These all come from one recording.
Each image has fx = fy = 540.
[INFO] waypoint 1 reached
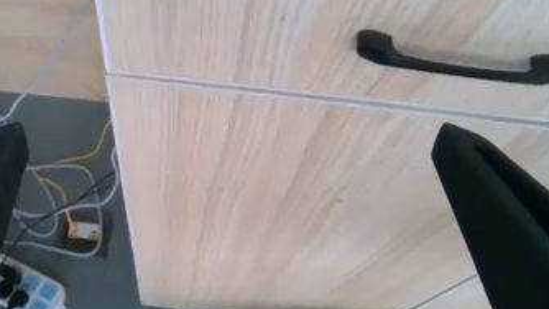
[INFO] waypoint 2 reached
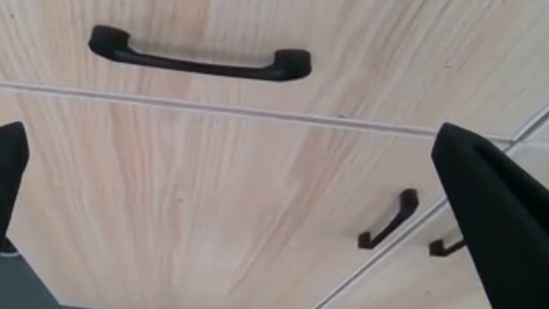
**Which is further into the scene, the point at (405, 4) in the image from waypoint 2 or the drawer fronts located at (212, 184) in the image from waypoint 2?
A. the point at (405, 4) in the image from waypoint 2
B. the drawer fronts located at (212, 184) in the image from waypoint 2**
B

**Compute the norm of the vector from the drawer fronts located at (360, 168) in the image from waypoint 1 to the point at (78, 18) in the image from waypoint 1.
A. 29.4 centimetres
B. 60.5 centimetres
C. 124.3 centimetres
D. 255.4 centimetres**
B

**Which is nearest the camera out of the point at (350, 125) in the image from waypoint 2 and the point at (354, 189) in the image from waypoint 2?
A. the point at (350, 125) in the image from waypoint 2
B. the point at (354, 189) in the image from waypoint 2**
A

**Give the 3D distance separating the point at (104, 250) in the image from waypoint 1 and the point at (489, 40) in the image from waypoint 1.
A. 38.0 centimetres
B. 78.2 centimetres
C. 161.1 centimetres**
B

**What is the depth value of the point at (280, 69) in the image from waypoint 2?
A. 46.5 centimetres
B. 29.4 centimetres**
B

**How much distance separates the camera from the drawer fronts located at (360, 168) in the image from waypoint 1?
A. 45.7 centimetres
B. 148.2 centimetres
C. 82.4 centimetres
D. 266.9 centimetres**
A

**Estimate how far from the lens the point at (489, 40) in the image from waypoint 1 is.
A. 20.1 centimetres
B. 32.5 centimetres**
B

